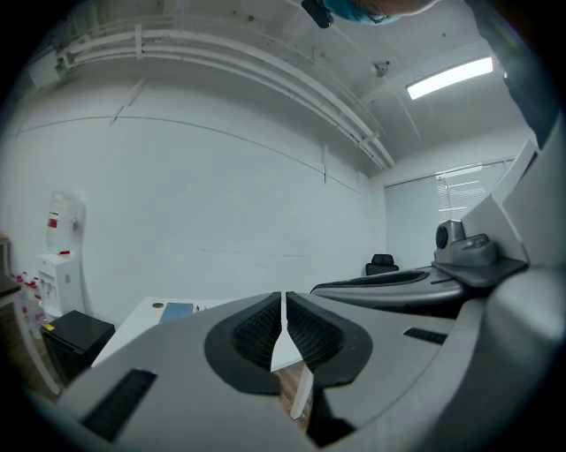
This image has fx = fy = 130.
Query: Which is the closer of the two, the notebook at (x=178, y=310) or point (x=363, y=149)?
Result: notebook at (x=178, y=310)
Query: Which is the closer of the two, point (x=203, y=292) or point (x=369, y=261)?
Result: point (x=203, y=292)
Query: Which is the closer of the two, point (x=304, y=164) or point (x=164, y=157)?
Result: point (x=164, y=157)
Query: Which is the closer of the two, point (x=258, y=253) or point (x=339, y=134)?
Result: point (x=258, y=253)
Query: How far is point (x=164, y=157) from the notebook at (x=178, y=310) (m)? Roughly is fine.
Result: 1.1
